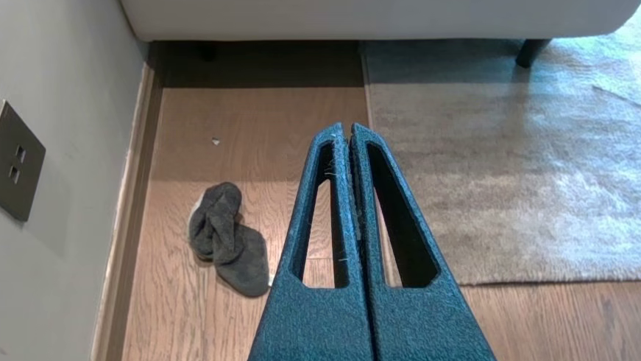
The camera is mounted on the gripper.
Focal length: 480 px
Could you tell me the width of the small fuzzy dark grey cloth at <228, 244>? 9.9cm
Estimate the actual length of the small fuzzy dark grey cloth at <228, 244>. 17.5cm
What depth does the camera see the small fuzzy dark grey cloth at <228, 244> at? 71.7cm
